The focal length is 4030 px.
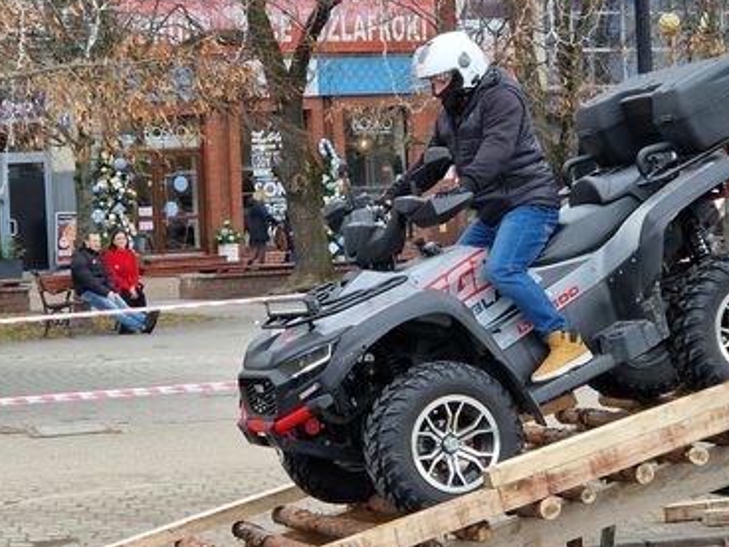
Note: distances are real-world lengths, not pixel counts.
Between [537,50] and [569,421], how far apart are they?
43.7 meters

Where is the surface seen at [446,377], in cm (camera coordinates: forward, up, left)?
(1644, -42, -34)

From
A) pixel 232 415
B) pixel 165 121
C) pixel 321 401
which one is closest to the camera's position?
pixel 321 401

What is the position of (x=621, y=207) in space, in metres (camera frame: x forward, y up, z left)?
(18.08, 0.30, -1.15)

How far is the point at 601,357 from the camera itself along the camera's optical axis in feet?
57.4

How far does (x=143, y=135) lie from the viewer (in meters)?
54.7

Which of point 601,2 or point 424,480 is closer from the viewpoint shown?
point 424,480

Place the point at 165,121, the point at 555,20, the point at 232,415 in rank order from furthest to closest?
the point at 555,20, the point at 165,121, the point at 232,415

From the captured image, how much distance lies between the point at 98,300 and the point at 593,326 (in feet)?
118

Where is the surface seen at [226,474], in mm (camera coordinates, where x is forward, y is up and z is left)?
(26903, -1342, 919)

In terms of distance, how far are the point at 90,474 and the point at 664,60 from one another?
160 ft

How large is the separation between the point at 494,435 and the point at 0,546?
616 centimetres

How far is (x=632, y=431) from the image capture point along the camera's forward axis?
16.4 metres

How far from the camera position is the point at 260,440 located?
17.2 m

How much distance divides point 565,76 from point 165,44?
267 inches

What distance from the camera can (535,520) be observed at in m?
16.3

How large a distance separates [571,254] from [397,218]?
31.7 inches

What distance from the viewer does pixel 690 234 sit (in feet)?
60.7

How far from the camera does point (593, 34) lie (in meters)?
65.8

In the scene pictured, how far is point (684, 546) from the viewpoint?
69.7 feet

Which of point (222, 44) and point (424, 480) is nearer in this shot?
point (424, 480)

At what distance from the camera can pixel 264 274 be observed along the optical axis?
69726 millimetres

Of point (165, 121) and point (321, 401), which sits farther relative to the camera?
point (165, 121)
